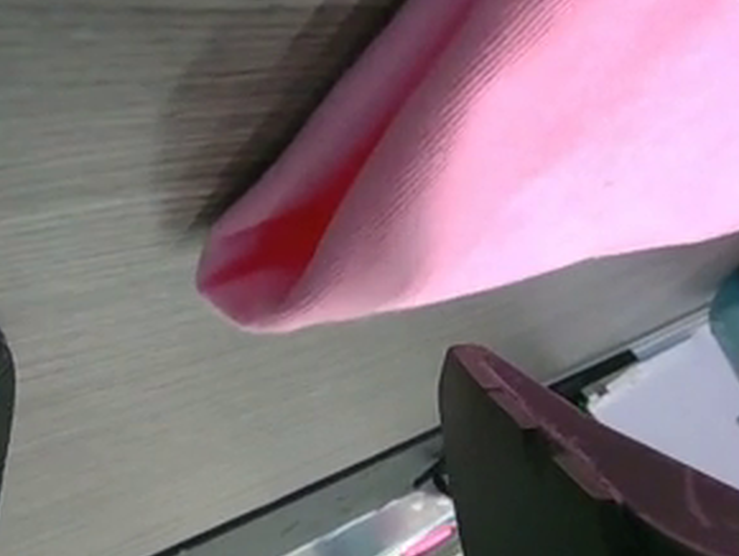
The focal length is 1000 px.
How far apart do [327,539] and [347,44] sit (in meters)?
0.50

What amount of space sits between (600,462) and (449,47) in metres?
0.05

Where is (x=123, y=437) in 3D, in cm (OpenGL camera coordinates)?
(-5.4, -3.5, -21.8)

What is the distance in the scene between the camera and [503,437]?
0.11 meters

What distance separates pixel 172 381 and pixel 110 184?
0.288 feet

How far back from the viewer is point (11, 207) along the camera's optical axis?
4.53 inches

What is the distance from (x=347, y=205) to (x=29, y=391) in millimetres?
69

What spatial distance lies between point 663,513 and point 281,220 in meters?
0.07

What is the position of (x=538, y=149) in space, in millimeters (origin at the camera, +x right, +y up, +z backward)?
(24, 19, -147)

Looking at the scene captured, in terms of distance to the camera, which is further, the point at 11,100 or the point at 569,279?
the point at 569,279

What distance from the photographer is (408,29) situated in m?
0.12

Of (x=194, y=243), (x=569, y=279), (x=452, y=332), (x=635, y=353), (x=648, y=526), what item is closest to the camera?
(x=648, y=526)

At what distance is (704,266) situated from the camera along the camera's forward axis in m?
0.56

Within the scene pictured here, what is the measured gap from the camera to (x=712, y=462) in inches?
36.24

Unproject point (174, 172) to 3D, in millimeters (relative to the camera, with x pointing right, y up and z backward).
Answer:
(-26, 14, -131)

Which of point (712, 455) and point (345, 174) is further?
point (712, 455)

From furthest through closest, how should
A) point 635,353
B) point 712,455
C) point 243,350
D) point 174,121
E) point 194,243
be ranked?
1. point 712,455
2. point 635,353
3. point 243,350
4. point 194,243
5. point 174,121

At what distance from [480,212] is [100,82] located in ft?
0.21

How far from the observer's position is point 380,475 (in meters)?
0.51

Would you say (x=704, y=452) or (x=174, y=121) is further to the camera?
(x=704, y=452)

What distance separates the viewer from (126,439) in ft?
0.72

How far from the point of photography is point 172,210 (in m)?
0.14

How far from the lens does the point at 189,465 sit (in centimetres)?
27.9
